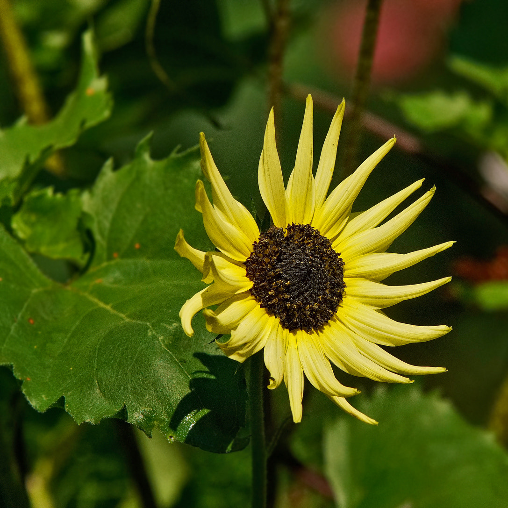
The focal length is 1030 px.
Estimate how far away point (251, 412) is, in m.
0.271
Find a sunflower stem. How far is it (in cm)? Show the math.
Location: (257, 431)
Edges: (254, 355), (260, 506)
Size in the image = √((260 − 254)² + (506 − 355)²) = 151 px
Actual size ≈ 4.0 cm
Distance from the camera = focal length × actual size / size in the image = 1030 × 4.0 / 151 = 27.3 cm
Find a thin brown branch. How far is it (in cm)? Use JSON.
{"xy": [418, 153], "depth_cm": 40.5}
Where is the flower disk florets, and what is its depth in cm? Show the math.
Location: (296, 276)
Edges: (271, 227), (322, 325)
Size in the image = √((322 − 271)² + (325 − 227)²) = 110 px
Actual size ≈ 3.0 cm
Distance from the camera = focal length × actual size / size in the image = 1030 × 3.0 / 110 = 28.1 cm
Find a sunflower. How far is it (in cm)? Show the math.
Location: (307, 272)
Edges: (203, 134), (374, 423)
Size in the image = √((374 − 203)² + (423 − 134)²) = 336 px
Actual size ≈ 9.0 cm
Distance from the camera = focal length × actual size / size in the image = 1030 × 9.0 / 336 = 27.6 cm
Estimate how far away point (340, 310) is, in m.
0.285
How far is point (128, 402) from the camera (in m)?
0.270
